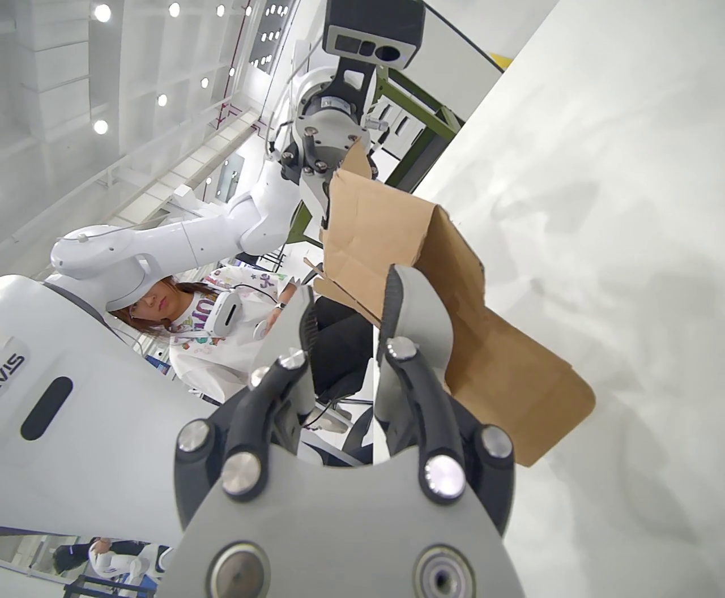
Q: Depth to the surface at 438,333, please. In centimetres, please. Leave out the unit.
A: 8.6
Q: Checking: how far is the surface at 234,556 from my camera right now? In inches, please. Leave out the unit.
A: 1.8
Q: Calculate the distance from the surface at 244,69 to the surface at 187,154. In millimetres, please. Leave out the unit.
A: 2275
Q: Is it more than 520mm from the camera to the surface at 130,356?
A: no
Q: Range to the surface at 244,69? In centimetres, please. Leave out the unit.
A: 573.4
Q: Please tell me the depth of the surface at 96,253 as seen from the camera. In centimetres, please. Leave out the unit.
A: 41.0
